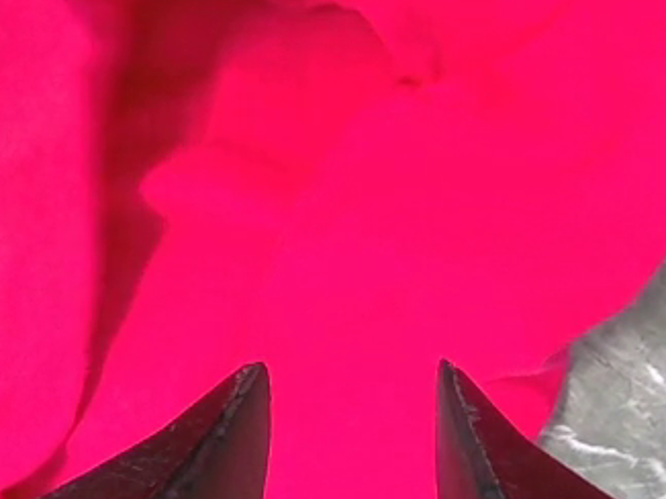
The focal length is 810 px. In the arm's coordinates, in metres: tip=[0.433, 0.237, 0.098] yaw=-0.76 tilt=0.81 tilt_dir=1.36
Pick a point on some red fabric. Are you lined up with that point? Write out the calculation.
Red fabric: pixel (346, 93)
Spot straight below the gripper: (469, 317)
Gap right in the picture ~ -0.042 m
Gap up in the picture ~ 0.055 m
Picture right, in the arm's axes = (cos(yaw), sin(yaw)) = (cos(-0.76), sin(-0.76)) = (0.725, -0.689)
Picture up, in the arm's axes = (-sin(yaw), cos(yaw)) = (0.689, 0.725)
Move = gap right * picture right + gap up * picture up = -0.042 * (0.725, -0.689) + 0.055 * (0.689, 0.725) = (0.007, 0.069) m
New position = tip + move = (0.433, 0.237) + (0.007, 0.069) = (0.440, 0.306) m
Length of the move = sqrt(0.007**2 + 0.069**2) = 0.069 m
Lined up (within 0.02 m)? 0.069 >= 0.02, so no
